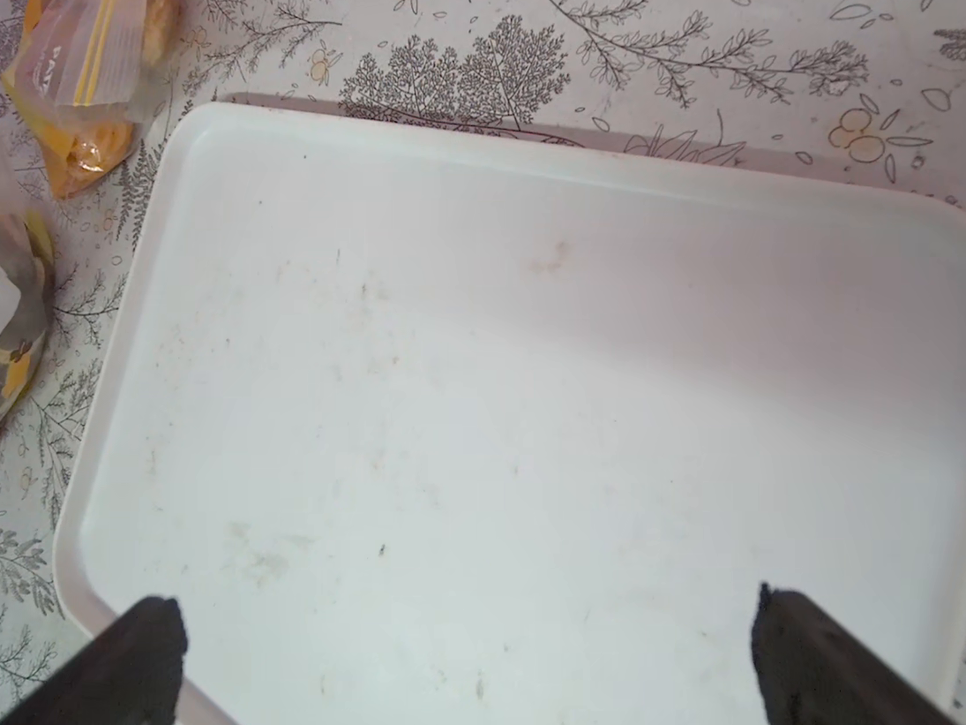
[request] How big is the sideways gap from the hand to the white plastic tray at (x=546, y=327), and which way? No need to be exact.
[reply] right by 3 centimetres
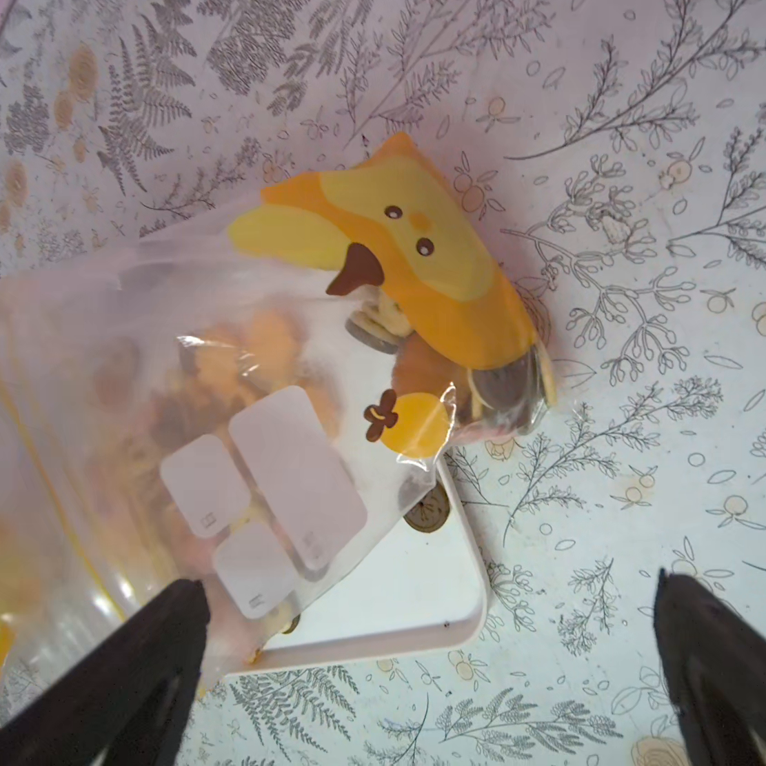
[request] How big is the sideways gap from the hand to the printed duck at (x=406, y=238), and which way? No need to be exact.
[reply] left by 1 centimetre
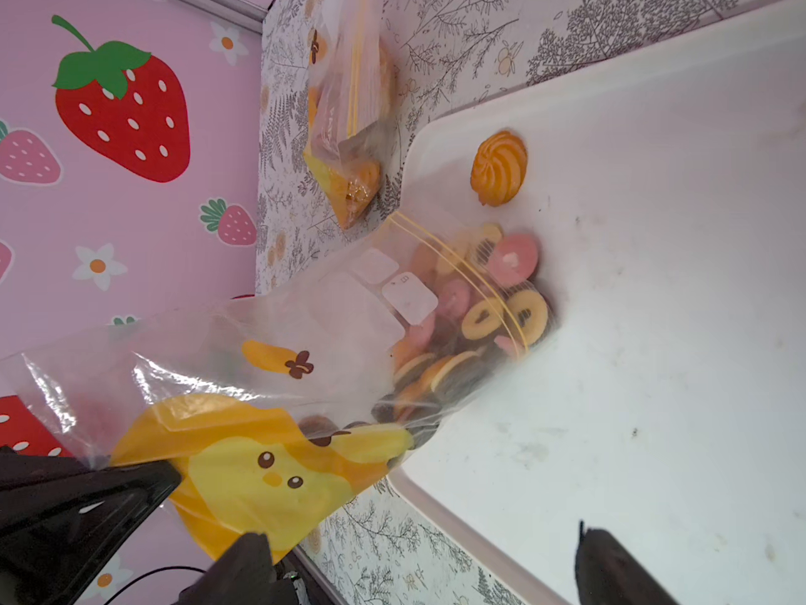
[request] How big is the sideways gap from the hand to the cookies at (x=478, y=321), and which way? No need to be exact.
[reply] right by 3 centimetres
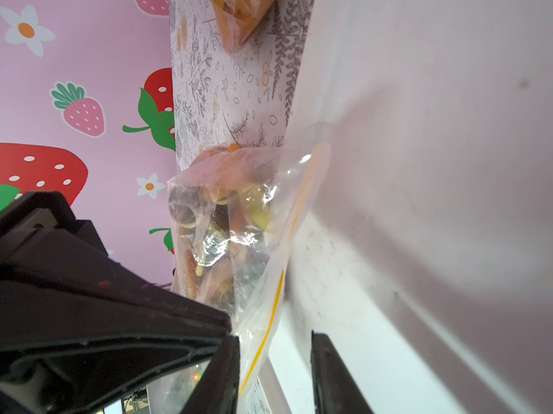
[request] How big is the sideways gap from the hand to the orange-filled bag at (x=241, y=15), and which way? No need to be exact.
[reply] left by 2 centimetres
